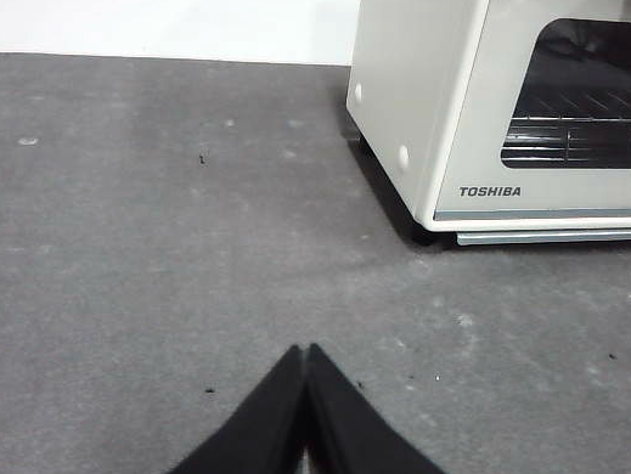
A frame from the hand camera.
The distance separating the surface at column 420, row 292 and the surface at column 150, row 201 is roughly 20 cm.
Checking the surface at column 174, row 243 against the surface at column 120, row 18, the farther from the camera turns out to be the surface at column 120, row 18.
Along the camera's viewing axis, the surface at column 420, row 292 is 34 cm out.
Of the surface at column 13, row 276 and the surface at column 150, row 201, the one in front from the camera's view is the surface at column 13, row 276.
